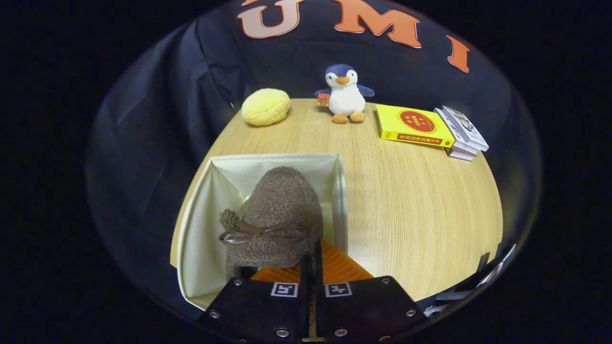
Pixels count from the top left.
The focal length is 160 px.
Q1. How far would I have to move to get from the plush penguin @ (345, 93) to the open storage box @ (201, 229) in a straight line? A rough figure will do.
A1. 53 cm

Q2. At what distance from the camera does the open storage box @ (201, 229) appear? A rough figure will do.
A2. 18 cm

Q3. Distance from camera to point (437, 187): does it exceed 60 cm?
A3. no

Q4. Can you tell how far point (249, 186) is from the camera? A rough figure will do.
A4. 26 cm

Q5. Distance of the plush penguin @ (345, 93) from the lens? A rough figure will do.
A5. 41 cm

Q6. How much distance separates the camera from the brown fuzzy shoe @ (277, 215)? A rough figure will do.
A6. 13 cm

